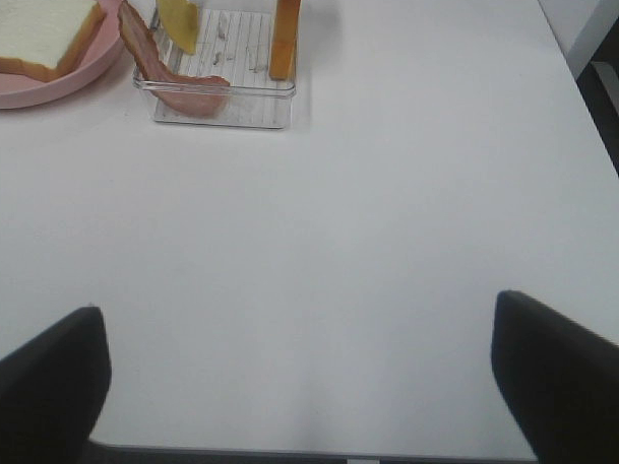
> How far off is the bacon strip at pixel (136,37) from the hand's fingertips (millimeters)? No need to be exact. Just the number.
356
